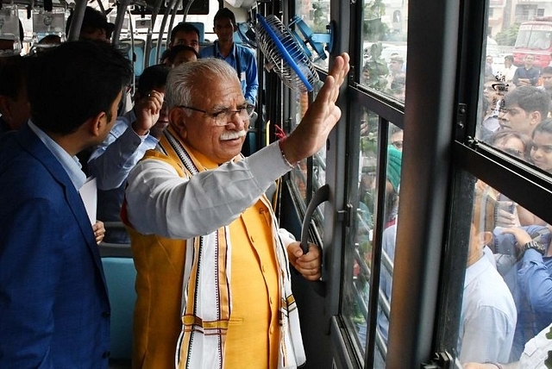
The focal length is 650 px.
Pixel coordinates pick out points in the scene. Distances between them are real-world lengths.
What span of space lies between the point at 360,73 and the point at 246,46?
467 cm

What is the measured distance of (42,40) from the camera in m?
4.86

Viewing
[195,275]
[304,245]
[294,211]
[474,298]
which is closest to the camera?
[474,298]

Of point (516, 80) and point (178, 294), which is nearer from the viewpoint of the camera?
point (516, 80)

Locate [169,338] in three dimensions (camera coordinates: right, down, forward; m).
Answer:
(-0.29, 0.41, 1.75)

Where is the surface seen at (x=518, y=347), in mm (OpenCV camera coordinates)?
(388, 260, 1045)

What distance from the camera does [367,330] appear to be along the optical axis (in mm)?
1993

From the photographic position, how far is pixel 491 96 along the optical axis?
43.3 inches

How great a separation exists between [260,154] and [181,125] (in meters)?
0.41

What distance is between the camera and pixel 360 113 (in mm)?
2217

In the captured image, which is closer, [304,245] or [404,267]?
[404,267]

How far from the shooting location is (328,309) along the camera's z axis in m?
2.59

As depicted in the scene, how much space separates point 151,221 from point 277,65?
2.19 feet

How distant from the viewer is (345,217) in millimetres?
2387

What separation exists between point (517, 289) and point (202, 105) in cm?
89

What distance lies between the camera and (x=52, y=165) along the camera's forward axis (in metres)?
1.48

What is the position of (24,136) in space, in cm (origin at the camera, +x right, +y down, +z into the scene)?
(-58, -11, 152)

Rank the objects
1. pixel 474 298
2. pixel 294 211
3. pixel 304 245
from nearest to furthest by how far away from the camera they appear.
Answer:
pixel 474 298 < pixel 304 245 < pixel 294 211

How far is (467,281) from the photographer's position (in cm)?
125

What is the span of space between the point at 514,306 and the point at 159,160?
880mm

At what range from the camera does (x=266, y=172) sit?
1321 millimetres

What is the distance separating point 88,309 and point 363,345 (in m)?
1.03

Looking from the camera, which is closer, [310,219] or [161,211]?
[161,211]
